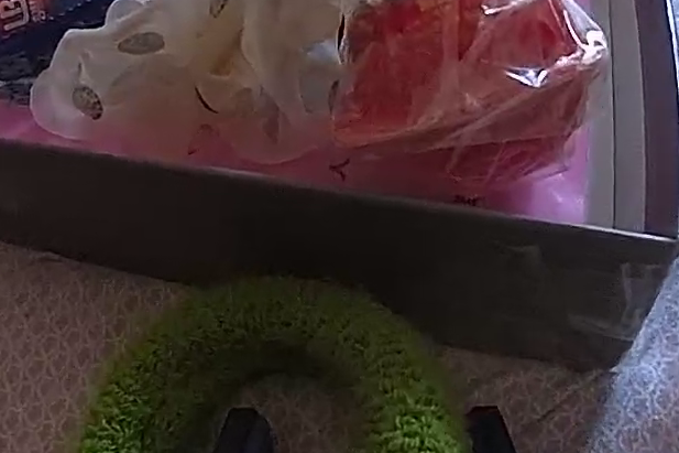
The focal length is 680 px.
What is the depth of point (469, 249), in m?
0.110
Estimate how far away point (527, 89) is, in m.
0.105
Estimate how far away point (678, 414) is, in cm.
11.9
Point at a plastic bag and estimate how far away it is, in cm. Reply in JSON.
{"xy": [474, 62], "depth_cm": 10.3}
